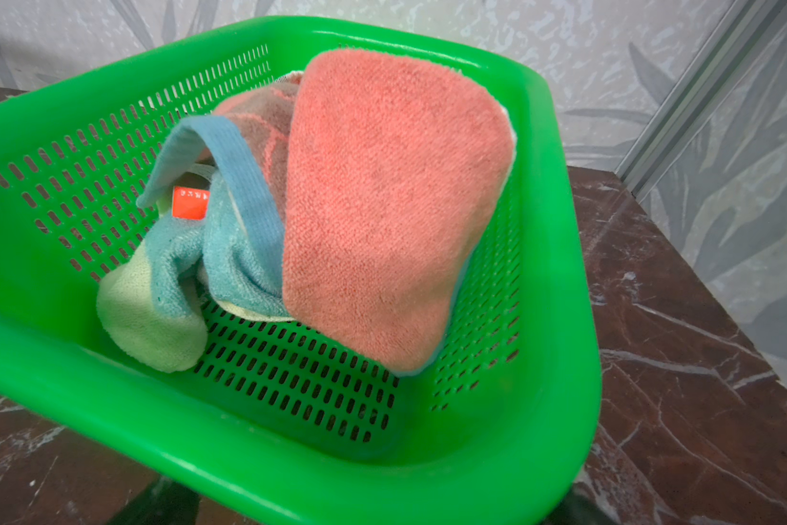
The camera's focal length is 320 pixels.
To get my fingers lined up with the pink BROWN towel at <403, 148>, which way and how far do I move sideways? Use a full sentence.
The lateral offset of the pink BROWN towel at <403, 148> from the gripper fingertips is 2.2 cm right.
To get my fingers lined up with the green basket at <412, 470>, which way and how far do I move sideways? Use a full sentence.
The lateral offset of the green basket from the gripper fingertips is 1.4 cm right.
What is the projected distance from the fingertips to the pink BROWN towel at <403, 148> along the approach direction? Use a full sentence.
Ignoring sideways offset, the pink BROWN towel at <403, 148> is ahead of the fingertips along the gripper's pointing direction by 8.4 cm.
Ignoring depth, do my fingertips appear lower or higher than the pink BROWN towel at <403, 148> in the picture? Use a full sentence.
In the picture, the fingertips appear lower than the pink BROWN towel at <403, 148>.
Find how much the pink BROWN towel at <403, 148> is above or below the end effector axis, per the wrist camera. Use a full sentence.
The vertical component of the pink BROWN towel at <403, 148>'s offset from the gripper axis, in the wrist image, is 7.6 cm up.
